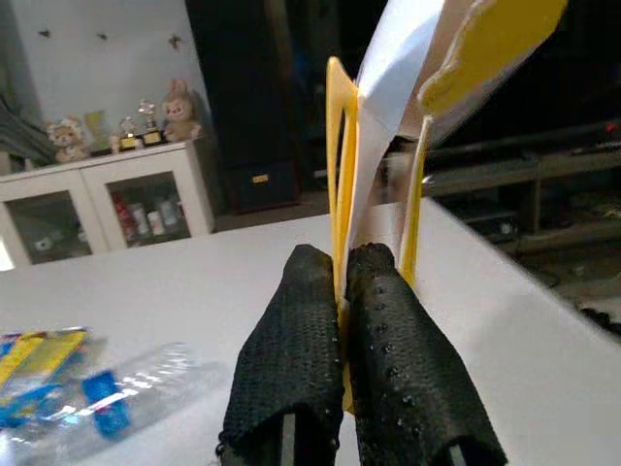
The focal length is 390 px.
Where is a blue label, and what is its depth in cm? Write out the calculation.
Position in the image: (111, 415)
Edge pixels: (94, 375), (119, 433)
Size in pixels = √((119 − 94)² + (433 − 375)²) = 63 px
Physical size ≈ 5.4 cm
Depth = focal length × physical size ÷ size in pixels = 390 × 5.4 ÷ 63 = 33.4 cm
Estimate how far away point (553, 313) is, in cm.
38.9
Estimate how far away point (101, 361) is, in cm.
45.3
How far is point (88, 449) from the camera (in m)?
0.318
